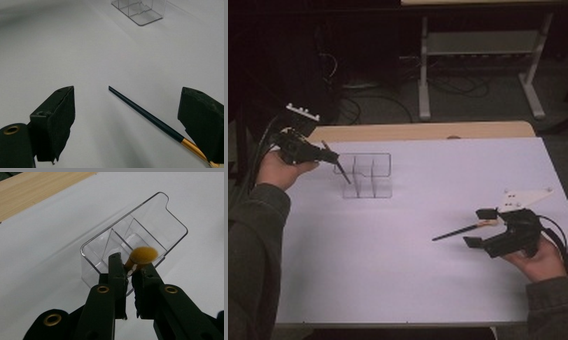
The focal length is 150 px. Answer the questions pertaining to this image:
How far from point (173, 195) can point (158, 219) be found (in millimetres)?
164

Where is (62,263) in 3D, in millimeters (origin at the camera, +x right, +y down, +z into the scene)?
(-75, 11, 232)

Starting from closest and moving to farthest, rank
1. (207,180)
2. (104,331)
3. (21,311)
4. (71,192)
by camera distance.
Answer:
(104,331), (21,311), (71,192), (207,180)

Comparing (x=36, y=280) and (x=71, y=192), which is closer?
(x=36, y=280)

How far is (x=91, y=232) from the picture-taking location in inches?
10.30

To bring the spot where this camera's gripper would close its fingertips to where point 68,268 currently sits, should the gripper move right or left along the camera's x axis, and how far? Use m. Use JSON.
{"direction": "left", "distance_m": 0.077}

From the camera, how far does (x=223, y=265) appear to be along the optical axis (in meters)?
0.29

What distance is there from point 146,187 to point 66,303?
279 mm

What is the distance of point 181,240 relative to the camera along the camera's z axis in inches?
11.41

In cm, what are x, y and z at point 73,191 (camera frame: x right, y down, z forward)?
(-7.4, -12.3, 28.8)

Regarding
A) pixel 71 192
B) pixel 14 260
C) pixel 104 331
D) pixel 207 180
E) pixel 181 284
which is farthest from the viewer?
pixel 207 180

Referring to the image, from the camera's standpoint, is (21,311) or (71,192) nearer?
(21,311)

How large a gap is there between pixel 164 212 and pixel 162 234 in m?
0.03

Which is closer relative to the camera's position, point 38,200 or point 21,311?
point 21,311

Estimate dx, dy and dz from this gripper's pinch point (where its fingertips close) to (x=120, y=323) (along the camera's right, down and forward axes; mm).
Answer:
(0, 89, 103)

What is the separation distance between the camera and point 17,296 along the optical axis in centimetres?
20.5

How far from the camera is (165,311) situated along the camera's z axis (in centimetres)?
6.4

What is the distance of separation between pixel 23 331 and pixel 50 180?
0.928 feet

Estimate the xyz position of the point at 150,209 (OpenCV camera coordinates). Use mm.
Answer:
(51, -62, 201)

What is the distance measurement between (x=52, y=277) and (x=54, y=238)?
6.6cm

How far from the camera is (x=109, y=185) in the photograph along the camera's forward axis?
30.9cm

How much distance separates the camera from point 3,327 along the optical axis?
0.621 ft

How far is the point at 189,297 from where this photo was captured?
25.0 cm

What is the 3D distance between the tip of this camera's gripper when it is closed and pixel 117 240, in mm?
57

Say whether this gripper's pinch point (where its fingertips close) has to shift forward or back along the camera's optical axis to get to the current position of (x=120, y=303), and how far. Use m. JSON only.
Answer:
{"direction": "back", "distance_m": 0.031}

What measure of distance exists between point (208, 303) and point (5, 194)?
41.1 centimetres

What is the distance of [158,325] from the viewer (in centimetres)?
7.2
